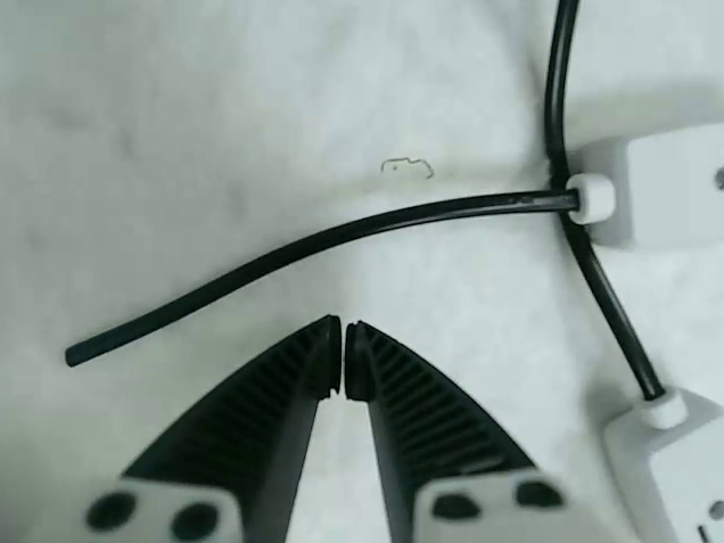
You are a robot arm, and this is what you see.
Prompt: Is the separation between the spot at pixel column 88, row 510 and the camera under 4 cm?
Response: No

Prompt: Does the spot at pixel column 504, row 450 appear closer to the camera than the white outlet block at column 669, row 197 in this picture?
Response: Yes

Prompt: Please identify which of the spot at pixel column 153, row 142 and the spot at pixel column 238, row 463 is nearest the camera.
Response: The spot at pixel column 238, row 463

Prompt: Give the depth of the spot at pixel column 63, row 389 relative to the camera.
Response: ~13.1 cm

Prompt: distance camera the spot at pixel column 284, row 58
Response: ~12.6 cm

